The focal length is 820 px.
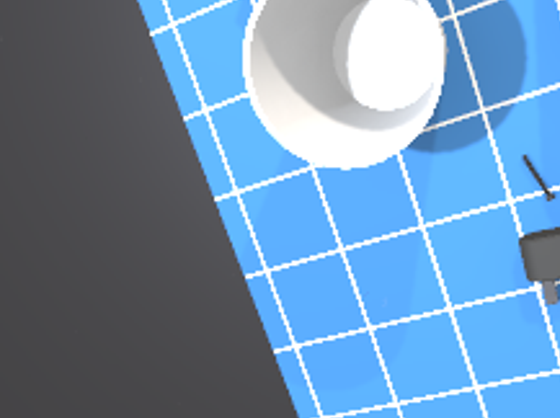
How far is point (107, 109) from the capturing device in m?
1.566

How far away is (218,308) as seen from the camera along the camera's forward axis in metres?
1.580

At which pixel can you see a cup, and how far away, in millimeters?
(344, 60), 441 millimeters

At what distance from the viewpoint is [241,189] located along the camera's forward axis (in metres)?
0.484

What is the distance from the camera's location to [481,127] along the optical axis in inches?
16.82
